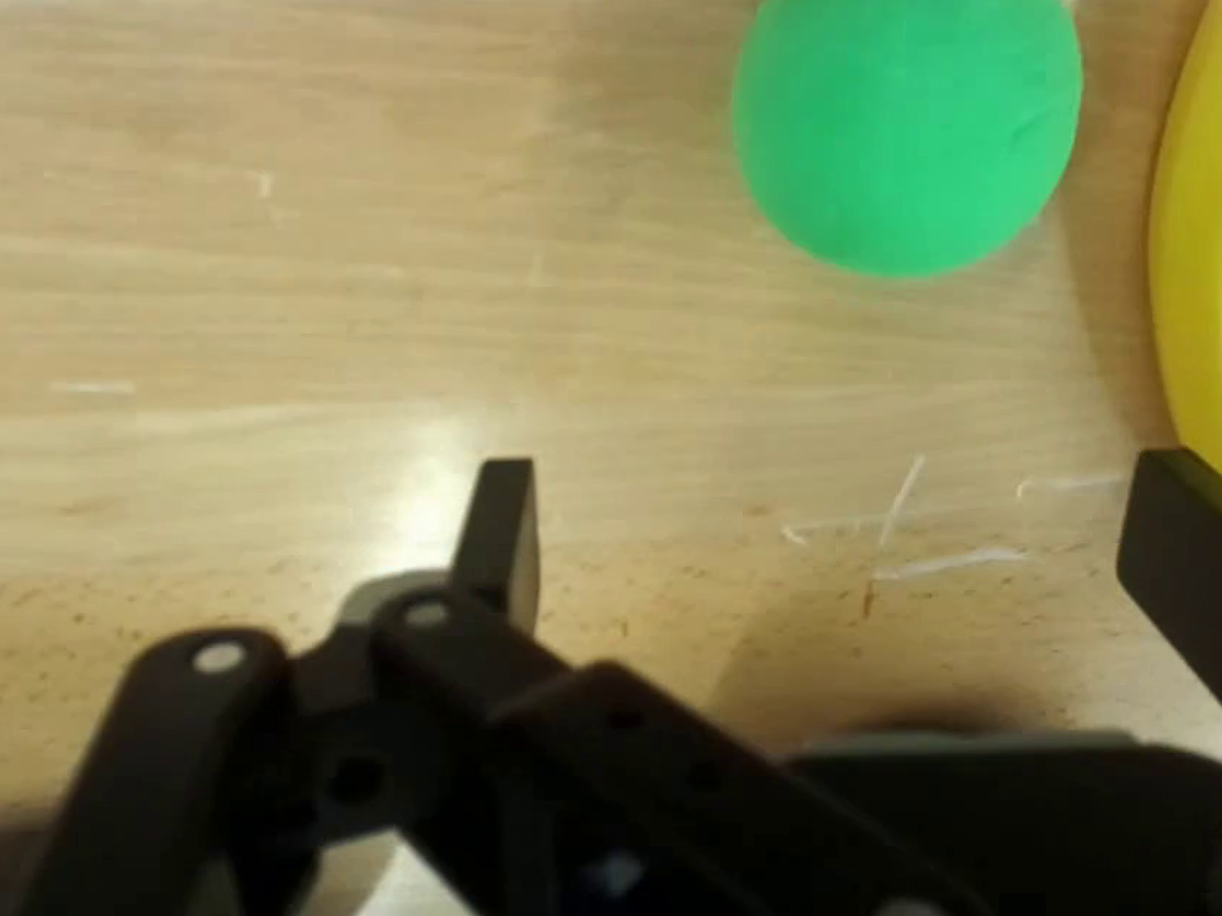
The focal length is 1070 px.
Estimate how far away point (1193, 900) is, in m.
0.08
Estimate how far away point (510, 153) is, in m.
0.22
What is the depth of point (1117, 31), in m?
0.22
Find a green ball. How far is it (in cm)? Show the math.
Location: (909, 66)
Endpoints: (734, 107), (1078, 107)
Apparent size = 1078 - 734 = 344 px
Real size: about 5.6 cm
Depth = focal length * real size / apparent size = 1070 * 5.6 / 344 = 17.4 cm
